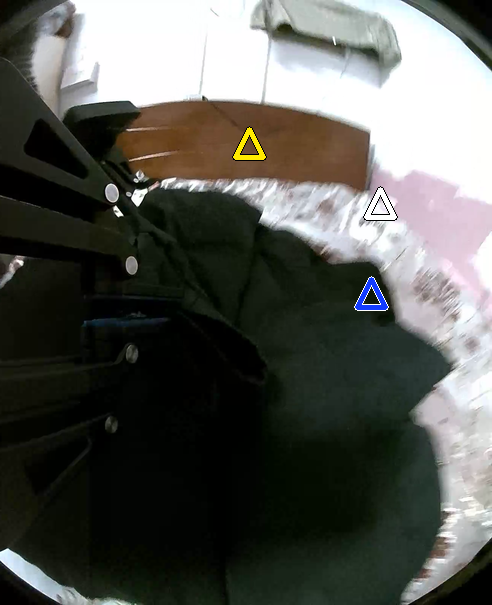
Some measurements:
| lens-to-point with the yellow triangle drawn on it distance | 98.5 cm. |
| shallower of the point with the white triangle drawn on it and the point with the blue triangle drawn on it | The point with the blue triangle drawn on it. |
